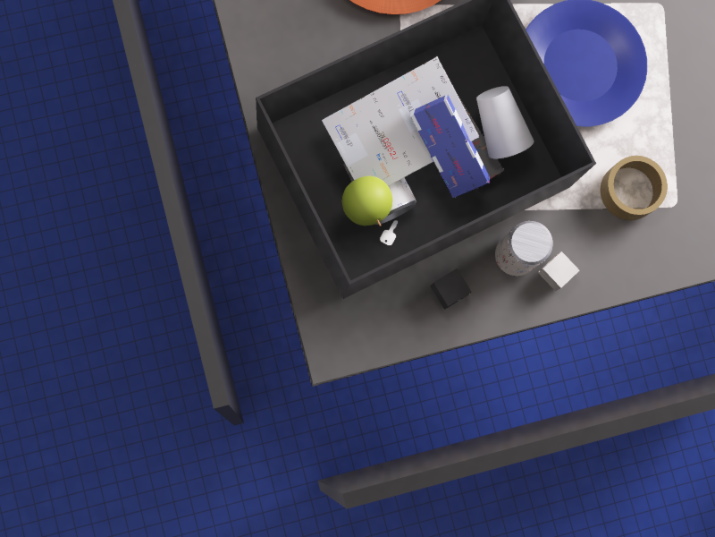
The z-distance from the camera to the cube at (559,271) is 6.4 ft.
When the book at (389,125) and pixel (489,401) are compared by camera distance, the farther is pixel (489,401).
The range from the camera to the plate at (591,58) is 6.7 ft.
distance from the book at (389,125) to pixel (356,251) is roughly 0.7 ft
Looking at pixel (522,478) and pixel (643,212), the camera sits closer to pixel (643,212).
